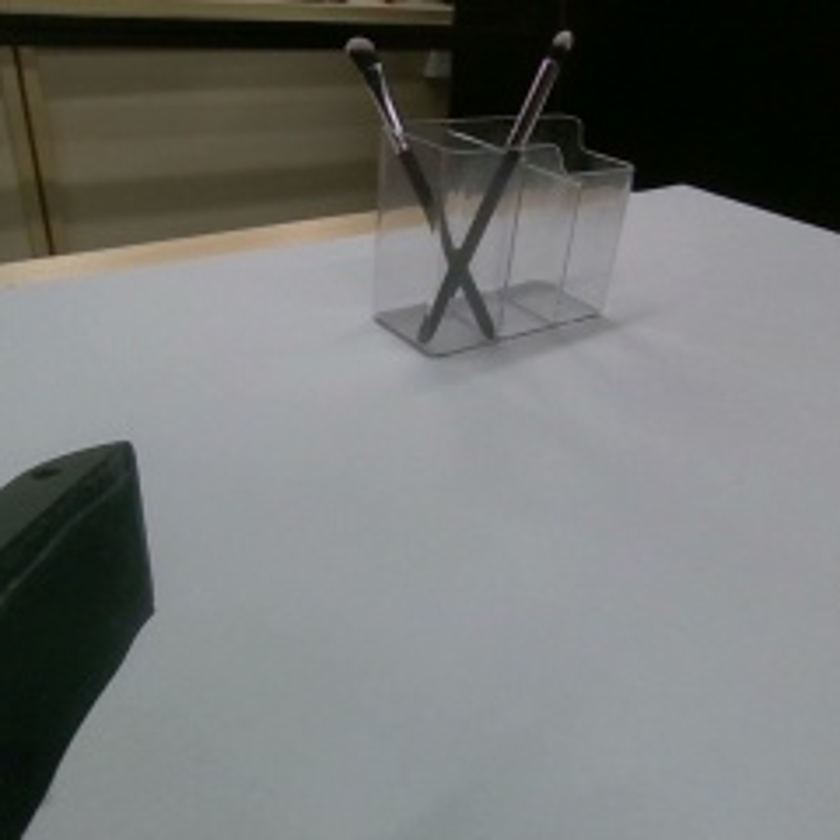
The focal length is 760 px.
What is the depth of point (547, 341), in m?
0.404
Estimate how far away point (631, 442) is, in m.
0.324
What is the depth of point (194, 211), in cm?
158.1
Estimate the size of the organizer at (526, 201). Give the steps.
Physical size ~ 13.1 cm
Edge pixels: (376, 236), (617, 236)
Size in pixels = 617 - 376 = 241 px
